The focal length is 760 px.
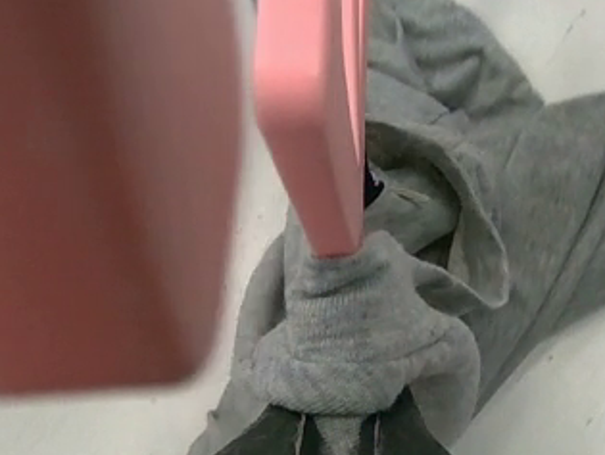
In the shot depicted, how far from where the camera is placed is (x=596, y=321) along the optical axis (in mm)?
388

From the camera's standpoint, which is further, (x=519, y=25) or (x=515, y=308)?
(x=519, y=25)

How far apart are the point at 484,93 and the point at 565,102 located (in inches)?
2.23

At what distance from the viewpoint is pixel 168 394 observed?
0.417 metres

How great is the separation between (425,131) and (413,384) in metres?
0.259

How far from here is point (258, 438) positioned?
10.2cm

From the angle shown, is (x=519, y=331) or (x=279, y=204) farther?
(x=279, y=204)

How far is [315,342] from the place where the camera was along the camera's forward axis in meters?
0.122

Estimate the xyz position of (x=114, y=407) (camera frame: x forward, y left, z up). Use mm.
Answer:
(429, 105, -102)

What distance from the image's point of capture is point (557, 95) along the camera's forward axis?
1.439ft

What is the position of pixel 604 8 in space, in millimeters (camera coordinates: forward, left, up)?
(452, -183, 133)

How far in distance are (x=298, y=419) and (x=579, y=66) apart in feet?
1.282

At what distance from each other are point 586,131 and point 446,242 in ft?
0.290

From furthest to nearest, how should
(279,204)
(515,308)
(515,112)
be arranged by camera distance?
(279,204)
(515,112)
(515,308)

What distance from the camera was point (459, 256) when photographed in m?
0.374

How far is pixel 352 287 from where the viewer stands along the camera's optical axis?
0.126 metres

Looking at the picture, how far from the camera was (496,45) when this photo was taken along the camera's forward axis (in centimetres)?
44.6

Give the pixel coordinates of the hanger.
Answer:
(310,60)
